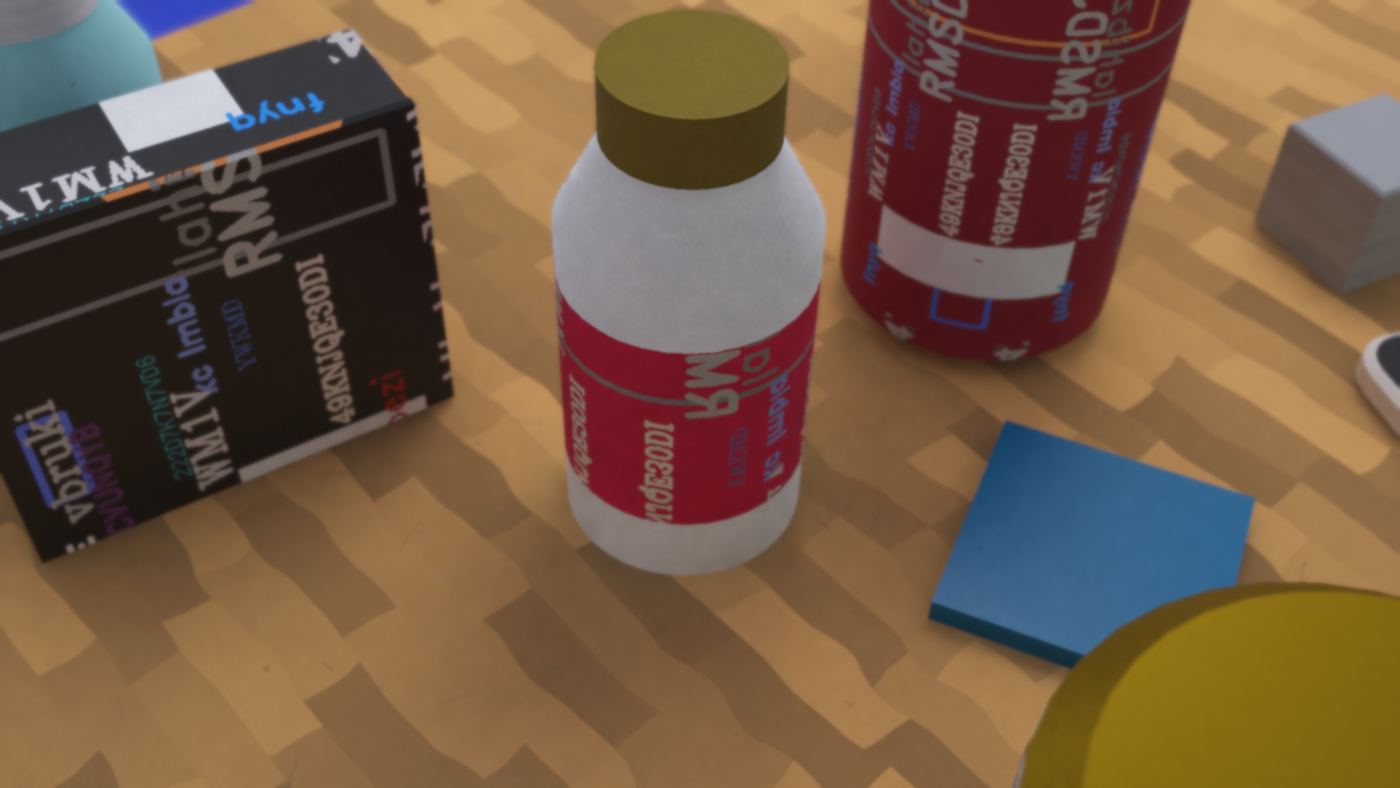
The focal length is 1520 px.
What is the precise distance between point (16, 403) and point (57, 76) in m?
0.063

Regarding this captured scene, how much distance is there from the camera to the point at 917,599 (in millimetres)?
284

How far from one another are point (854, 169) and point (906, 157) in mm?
24

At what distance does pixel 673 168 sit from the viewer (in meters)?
0.229

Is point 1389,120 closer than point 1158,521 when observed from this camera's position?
No

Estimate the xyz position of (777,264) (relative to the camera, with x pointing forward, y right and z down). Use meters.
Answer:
(0.241, 0.012, -0.021)

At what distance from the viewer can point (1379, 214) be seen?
1.083 feet

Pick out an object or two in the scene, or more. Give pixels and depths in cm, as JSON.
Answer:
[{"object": "bottle", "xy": [687, 297], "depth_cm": 23.8}, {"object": "tile", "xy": [1082, 545], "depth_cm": 28.7}]

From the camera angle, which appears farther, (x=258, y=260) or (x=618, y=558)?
(x=618, y=558)

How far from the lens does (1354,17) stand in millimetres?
431

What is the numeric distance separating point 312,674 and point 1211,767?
7.65 inches

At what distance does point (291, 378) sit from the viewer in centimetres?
28.9

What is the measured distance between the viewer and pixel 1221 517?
29.3cm

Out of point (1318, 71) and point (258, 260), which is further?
point (1318, 71)

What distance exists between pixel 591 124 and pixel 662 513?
146mm

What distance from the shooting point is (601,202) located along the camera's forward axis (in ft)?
0.784

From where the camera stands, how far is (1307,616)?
0.117 metres

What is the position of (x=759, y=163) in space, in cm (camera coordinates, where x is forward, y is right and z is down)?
(23.3, 0.9, -3.5)
